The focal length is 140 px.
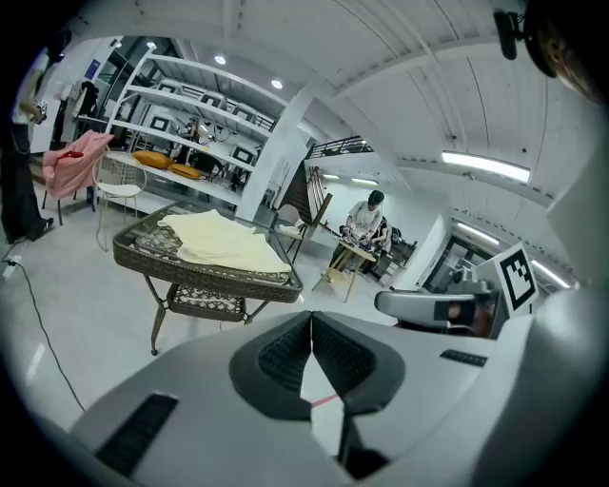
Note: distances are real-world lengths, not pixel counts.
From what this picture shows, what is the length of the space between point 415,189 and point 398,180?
62.7cm

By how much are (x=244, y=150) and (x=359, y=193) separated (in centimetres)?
438.4

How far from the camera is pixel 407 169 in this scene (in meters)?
2.739

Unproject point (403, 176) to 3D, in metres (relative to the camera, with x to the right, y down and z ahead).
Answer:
(2.472, -1.681, 3.035)

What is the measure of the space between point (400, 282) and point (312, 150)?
6996mm

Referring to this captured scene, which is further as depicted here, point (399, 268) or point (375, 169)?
point (375, 169)

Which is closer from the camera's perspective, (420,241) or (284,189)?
(420,241)

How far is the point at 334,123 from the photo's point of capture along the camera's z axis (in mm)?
4663

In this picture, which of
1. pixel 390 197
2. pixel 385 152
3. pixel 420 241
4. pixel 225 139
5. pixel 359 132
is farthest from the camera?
pixel 390 197

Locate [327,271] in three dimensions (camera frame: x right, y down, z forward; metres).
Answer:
(0.275, 0.366, 1.785)

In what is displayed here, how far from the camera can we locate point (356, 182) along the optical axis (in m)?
5.117

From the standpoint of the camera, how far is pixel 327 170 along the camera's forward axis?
6.094 m

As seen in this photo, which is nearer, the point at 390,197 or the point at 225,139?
the point at 225,139

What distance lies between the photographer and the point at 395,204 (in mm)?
3840

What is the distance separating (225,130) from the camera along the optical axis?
158.2cm

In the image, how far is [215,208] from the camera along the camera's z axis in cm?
193.5

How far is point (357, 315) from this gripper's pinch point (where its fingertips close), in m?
1.959

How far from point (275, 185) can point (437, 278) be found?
6816 millimetres

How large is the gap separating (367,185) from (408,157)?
7.168 ft

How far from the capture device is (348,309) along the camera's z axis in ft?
5.771

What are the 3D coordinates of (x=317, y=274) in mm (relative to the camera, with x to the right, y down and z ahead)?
(185, 523, 2325)

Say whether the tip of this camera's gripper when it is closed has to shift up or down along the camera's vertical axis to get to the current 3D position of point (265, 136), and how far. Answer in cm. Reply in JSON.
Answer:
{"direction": "up", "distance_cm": 124.6}

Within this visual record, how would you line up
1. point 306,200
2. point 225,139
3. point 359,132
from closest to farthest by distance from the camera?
point 225,139 → point 359,132 → point 306,200

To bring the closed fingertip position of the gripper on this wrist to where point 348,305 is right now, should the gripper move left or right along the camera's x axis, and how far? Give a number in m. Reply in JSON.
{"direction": "right", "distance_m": 0.578}

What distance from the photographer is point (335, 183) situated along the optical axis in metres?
5.874

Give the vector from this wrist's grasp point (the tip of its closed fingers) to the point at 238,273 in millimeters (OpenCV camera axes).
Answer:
(-218, 42, 306)

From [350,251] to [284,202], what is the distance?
329.6 cm
